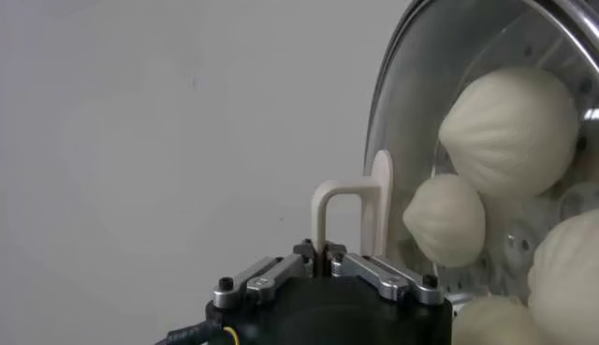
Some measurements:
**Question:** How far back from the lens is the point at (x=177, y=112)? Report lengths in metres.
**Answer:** 0.51 m.

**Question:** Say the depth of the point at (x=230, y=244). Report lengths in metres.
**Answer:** 0.55 m.

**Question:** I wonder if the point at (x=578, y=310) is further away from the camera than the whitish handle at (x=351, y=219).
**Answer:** No.

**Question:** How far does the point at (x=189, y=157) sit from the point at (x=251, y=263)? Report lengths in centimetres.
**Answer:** 22 cm.

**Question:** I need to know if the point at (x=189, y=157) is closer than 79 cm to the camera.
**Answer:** Yes.

